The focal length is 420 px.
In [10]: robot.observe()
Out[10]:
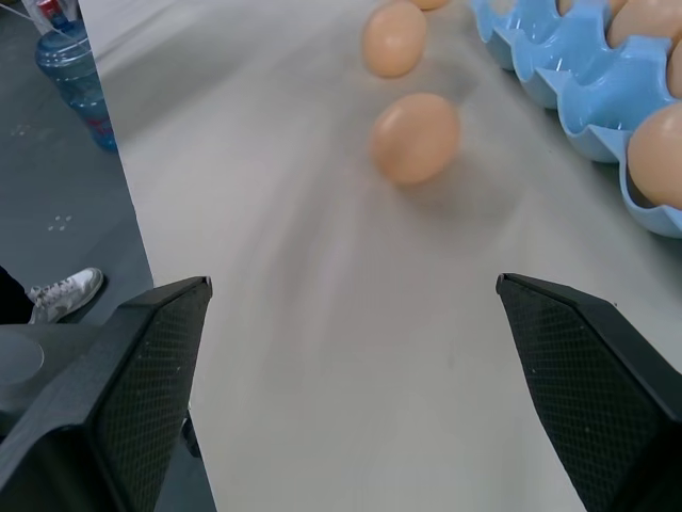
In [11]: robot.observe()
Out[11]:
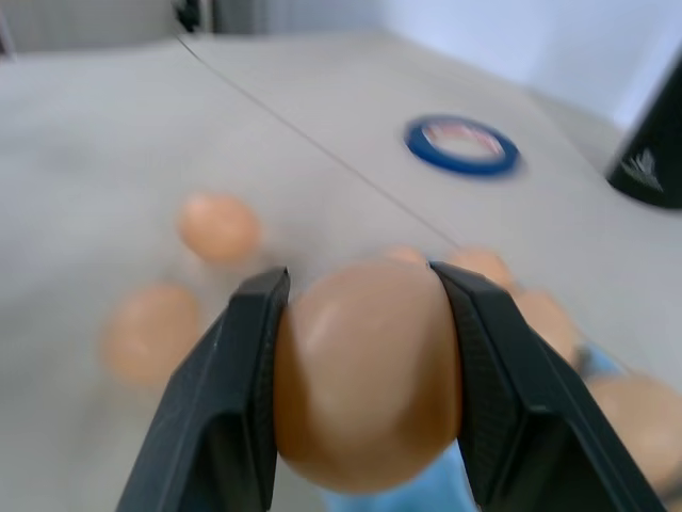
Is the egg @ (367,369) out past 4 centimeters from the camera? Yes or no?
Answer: yes
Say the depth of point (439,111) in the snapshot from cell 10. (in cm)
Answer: ~20 centimeters
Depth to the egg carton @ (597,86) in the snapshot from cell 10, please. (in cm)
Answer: ~21 centimeters
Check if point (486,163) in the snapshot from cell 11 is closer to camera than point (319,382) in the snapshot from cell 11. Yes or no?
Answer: no
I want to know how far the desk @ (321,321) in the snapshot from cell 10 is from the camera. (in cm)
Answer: ~18 centimeters
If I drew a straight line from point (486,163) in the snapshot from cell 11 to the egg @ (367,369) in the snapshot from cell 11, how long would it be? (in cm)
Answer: ~38 centimeters
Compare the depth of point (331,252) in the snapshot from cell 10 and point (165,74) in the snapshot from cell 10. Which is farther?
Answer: point (165,74) in the snapshot from cell 10
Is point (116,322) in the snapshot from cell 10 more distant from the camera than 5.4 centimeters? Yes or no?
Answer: yes
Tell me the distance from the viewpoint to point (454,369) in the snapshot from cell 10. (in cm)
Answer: ~16 centimeters
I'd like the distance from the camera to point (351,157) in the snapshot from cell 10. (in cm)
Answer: ~24 centimeters
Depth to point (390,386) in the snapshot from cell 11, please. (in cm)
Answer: ~7 centimeters
